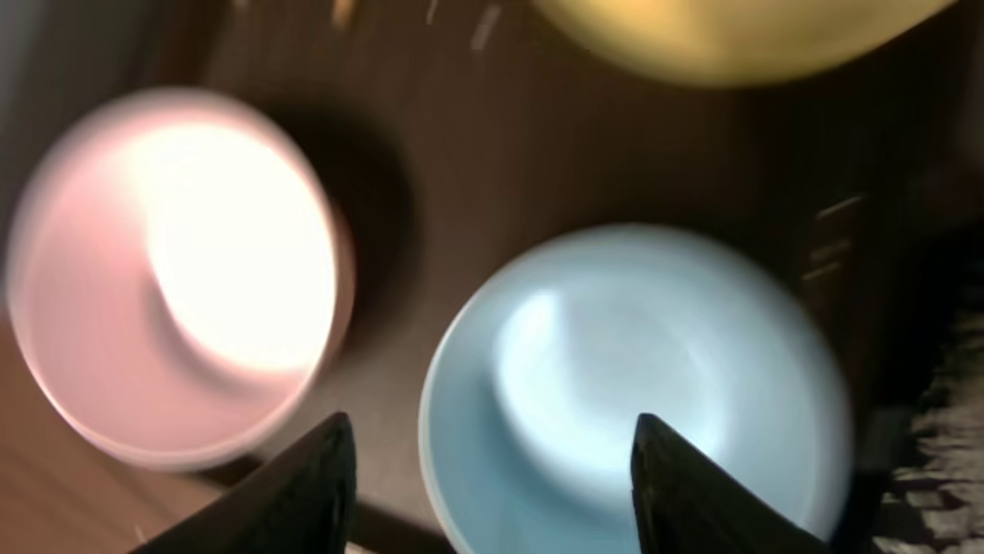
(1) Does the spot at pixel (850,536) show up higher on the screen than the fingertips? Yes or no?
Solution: No
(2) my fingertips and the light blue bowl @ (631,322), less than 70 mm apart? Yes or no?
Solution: No
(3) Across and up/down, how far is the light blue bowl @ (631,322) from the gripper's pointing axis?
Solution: Right: 55 mm / down: 27 mm
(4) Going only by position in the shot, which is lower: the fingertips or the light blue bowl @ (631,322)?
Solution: The fingertips
